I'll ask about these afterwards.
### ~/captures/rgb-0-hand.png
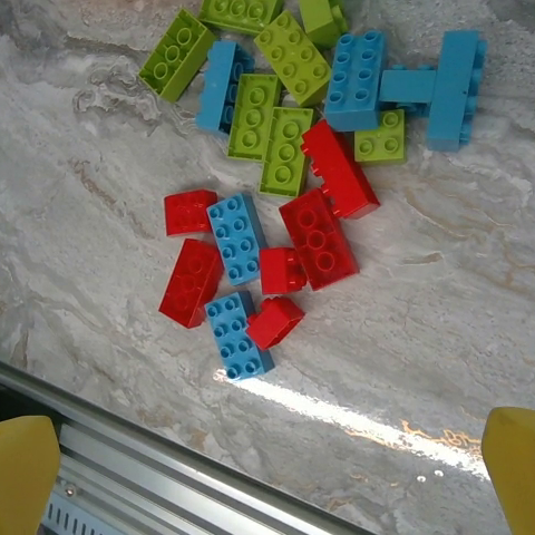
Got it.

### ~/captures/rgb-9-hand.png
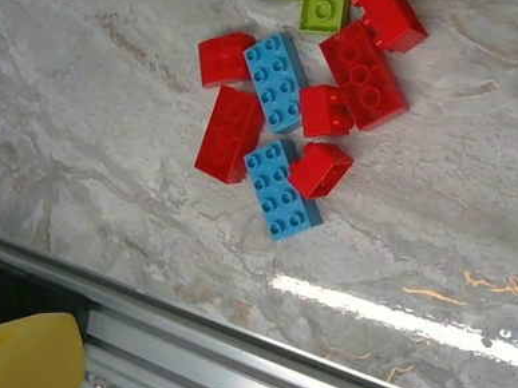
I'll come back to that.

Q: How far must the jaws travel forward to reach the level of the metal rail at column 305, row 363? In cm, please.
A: 19.3 centimeters.
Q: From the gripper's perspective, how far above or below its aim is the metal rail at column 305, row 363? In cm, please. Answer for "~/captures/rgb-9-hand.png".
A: 22.8 centimeters down.
